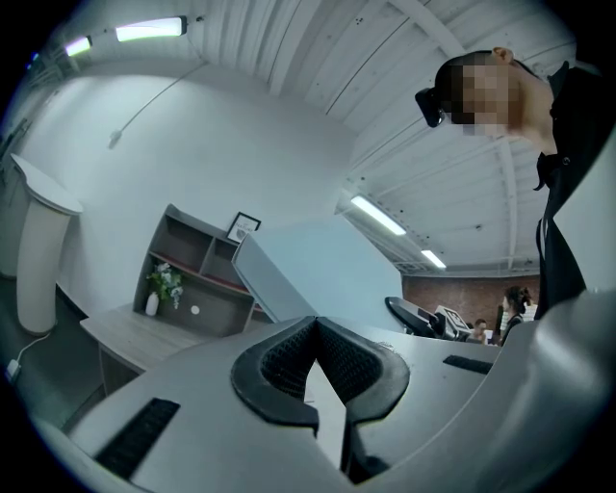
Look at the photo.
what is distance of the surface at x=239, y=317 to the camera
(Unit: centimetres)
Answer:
Close to 79 centimetres.
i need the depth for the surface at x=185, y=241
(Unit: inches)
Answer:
The depth is 27 inches.
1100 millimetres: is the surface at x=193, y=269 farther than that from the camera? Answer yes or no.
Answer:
No
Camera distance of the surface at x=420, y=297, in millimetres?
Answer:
It's about 4099 millimetres away.
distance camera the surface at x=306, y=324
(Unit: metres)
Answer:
0.10 metres or so.
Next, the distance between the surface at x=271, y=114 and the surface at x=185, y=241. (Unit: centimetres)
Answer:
Straight line: 124 centimetres.
